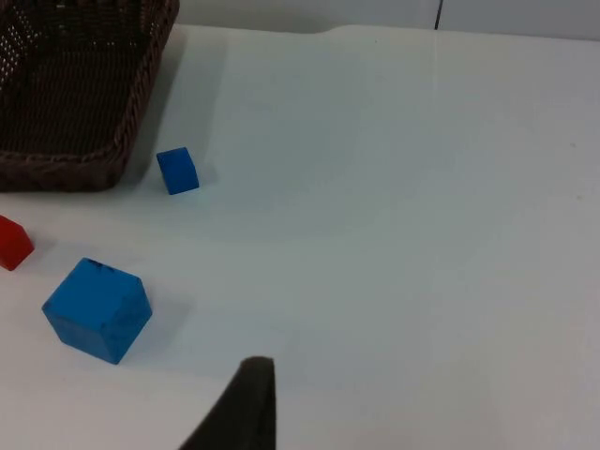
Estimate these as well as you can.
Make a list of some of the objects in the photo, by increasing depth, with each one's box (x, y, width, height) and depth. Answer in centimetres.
- small blue cube: [42, 259, 110, 105]; 39.3 cm
- small blue cube: [157, 147, 43, 48]; 51.8 cm
- brown wicker basket: [0, 0, 179, 191]; 64.1 cm

